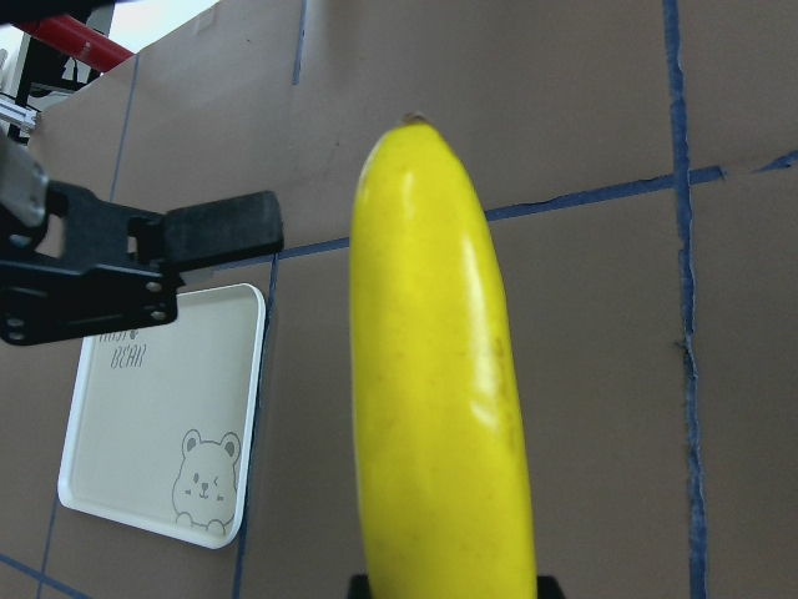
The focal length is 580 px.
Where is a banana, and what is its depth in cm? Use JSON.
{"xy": [444, 502], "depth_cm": 11.7}
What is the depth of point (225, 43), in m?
0.784
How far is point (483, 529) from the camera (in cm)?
11.7
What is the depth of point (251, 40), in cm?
74.5
